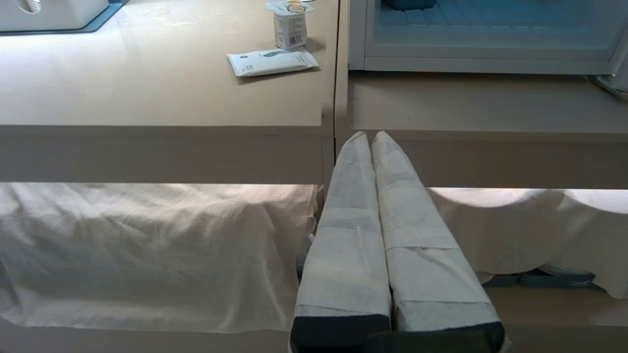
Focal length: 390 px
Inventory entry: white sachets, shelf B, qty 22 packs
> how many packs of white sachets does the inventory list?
The inventory lists 22 packs of white sachets.
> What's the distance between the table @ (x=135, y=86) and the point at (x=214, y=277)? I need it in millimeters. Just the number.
420
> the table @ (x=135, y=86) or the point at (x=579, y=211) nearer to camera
table @ (x=135, y=86)
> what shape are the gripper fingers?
Long and tapered to a point
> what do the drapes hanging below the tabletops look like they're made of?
Wrinkled light-coloured fabric
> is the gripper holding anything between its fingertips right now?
No, there's nothing between the fingertips.
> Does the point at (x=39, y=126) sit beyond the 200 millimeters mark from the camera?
yep
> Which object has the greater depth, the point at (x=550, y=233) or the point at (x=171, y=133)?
point at (x=550, y=233)
